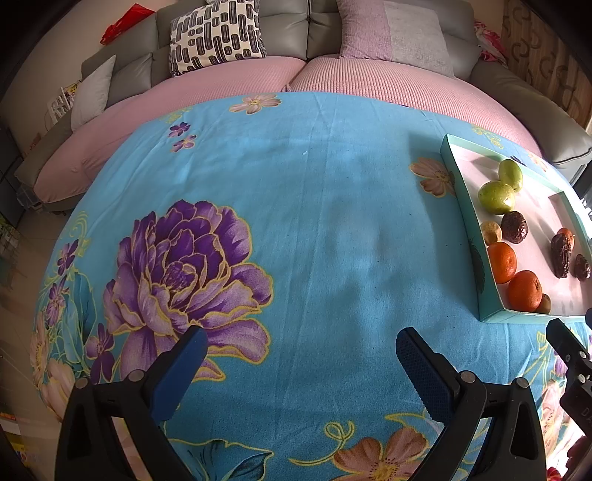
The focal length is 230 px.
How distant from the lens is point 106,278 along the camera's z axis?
173 mm

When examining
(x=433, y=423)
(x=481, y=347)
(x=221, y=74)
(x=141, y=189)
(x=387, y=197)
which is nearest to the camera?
(x=433, y=423)

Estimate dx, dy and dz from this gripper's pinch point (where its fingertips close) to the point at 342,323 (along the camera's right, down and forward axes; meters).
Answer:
(0.030, 0.008, 0.019)

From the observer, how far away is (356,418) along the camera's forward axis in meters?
0.116

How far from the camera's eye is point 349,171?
0.223 m

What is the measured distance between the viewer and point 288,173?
0.736 feet

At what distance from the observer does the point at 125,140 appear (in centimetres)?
31.9

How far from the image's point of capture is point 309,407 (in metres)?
0.122

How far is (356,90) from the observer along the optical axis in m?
0.362

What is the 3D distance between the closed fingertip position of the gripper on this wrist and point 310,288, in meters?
0.036

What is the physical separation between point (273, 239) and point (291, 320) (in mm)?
68

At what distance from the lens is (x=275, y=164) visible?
0.767ft

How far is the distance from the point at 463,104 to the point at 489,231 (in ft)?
1.451

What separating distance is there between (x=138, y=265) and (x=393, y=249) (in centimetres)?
23.1

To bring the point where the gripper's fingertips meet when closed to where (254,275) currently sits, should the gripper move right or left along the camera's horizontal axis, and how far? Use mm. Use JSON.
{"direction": "left", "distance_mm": 35}

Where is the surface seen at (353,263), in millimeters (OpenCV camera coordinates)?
(41, 2, 171)

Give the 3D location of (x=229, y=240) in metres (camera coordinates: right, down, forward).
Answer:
(-0.059, -0.017, 0.184)

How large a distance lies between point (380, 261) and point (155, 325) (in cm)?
18.7

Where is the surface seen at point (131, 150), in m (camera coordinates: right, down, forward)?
(-0.303, -0.199, 0.288)

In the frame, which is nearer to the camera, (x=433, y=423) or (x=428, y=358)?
(x=428, y=358)

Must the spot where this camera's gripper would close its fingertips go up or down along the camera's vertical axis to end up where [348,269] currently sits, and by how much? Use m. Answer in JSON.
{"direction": "up", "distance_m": 0.028}

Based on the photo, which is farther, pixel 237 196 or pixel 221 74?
pixel 221 74

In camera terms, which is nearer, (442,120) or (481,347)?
(481,347)

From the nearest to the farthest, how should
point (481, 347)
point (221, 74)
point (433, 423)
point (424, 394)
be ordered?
point (424, 394), point (433, 423), point (481, 347), point (221, 74)

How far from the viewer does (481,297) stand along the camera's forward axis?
5.55 inches

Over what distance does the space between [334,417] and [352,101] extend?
1.362 feet

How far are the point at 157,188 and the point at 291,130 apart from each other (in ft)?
0.618
